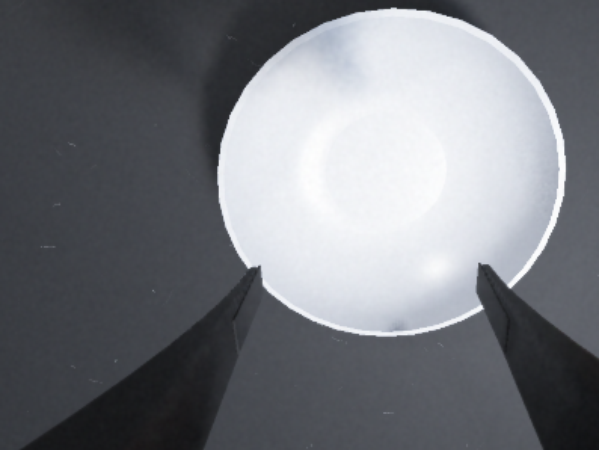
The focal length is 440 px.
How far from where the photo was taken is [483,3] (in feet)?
0.712

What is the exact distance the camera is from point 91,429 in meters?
0.084

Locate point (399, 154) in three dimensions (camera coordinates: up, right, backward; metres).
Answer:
(0.041, 0.059, -0.253)

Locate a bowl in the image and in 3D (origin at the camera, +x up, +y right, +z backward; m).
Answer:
[391,171], at (0.032, 0.056, -0.257)

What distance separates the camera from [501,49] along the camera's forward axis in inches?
7.27

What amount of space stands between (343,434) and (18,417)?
0.870ft

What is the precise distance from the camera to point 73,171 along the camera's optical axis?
28.9 centimetres

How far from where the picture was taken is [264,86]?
0.701 ft

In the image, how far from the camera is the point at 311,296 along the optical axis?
0.870 feet

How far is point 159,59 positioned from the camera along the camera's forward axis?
25.3 centimetres

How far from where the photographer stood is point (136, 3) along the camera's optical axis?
0.242 meters

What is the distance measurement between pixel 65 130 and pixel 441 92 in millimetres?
220

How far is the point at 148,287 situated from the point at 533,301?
26.7cm

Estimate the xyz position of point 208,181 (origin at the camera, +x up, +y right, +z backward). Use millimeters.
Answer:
(27, -54, -280)

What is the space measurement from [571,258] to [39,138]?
1.115ft
